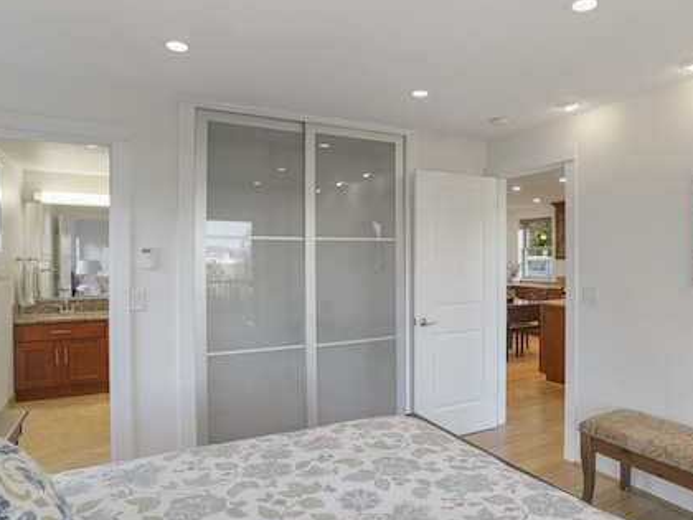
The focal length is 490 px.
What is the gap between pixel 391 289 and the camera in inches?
152

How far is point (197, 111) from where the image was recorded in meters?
3.28

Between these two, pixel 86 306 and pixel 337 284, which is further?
pixel 86 306

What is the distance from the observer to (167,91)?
316cm

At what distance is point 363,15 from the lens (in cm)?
203

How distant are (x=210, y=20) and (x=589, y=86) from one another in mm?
2053

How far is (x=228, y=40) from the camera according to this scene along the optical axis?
2.35m

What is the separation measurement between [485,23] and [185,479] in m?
2.11

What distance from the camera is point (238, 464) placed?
1.83 metres

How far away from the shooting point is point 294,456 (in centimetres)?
188

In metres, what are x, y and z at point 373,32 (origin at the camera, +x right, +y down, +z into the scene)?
(0.13, -1.02, 2.17)

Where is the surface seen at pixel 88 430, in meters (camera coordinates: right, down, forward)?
(-2.10, 1.41, 4.39)

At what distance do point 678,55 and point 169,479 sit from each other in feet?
9.37

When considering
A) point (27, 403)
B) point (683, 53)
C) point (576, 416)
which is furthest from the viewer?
point (27, 403)

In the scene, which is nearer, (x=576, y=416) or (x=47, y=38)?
(x=47, y=38)

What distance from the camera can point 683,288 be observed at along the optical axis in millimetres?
2508

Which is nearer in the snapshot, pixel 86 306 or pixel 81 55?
pixel 81 55

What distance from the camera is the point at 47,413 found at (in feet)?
16.0

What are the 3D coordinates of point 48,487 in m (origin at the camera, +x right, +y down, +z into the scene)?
(-0.64, 0.50, 1.17)

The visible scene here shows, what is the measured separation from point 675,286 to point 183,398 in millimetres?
3046

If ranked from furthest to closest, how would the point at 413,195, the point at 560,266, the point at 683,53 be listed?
the point at 560,266 → the point at 413,195 → the point at 683,53

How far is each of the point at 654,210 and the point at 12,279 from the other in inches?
223

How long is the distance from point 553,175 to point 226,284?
14.7ft
